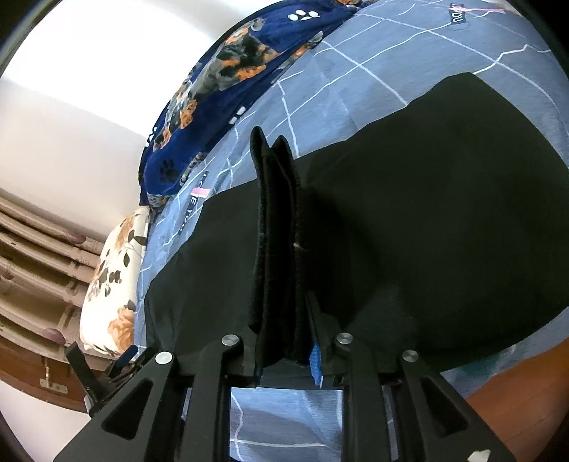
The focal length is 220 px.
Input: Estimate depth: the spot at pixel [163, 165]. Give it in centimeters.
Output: 50 cm or so.
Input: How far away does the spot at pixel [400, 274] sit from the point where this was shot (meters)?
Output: The spot at pixel [400, 274] sits about 0.11 m away.
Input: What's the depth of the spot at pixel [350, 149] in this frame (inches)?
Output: About 6 in from the camera.
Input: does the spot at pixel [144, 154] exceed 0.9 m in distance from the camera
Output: no
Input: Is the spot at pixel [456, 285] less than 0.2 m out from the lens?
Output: yes
